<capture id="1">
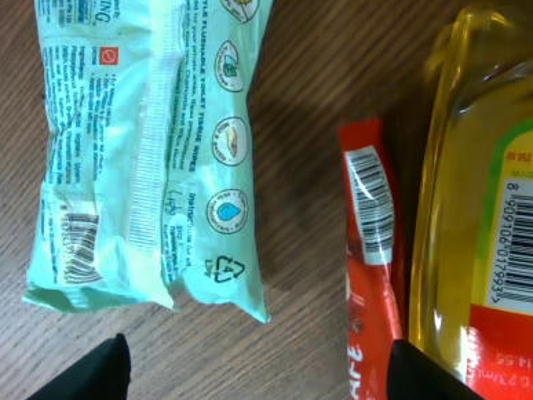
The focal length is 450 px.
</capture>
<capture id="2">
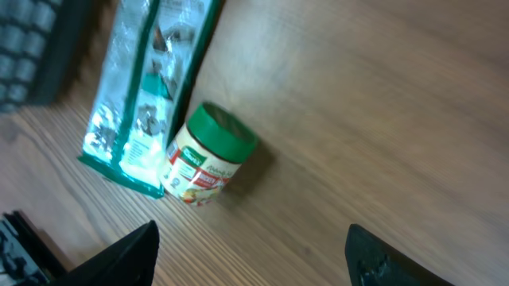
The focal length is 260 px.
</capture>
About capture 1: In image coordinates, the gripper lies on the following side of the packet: left.
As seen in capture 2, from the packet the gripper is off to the right.
